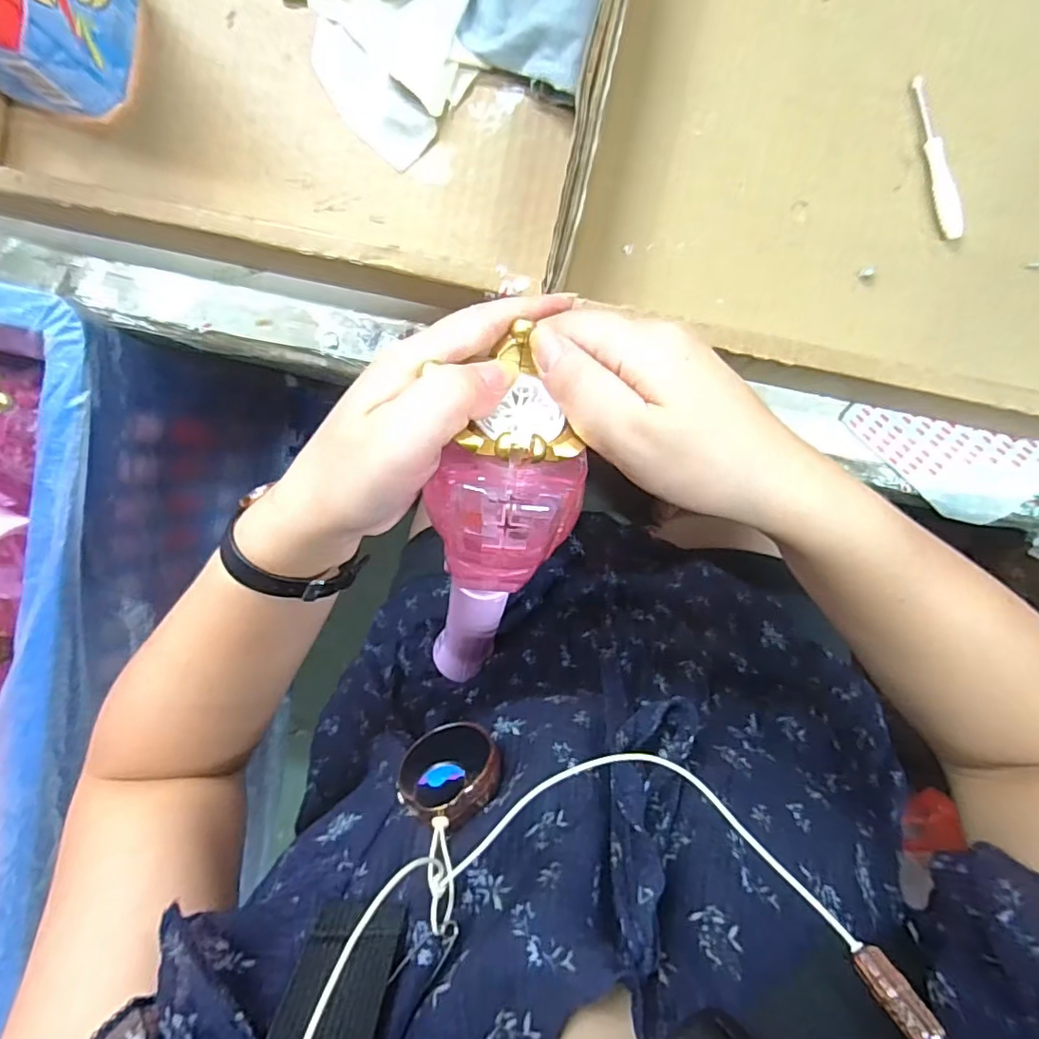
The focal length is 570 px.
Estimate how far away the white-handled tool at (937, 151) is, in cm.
30.6
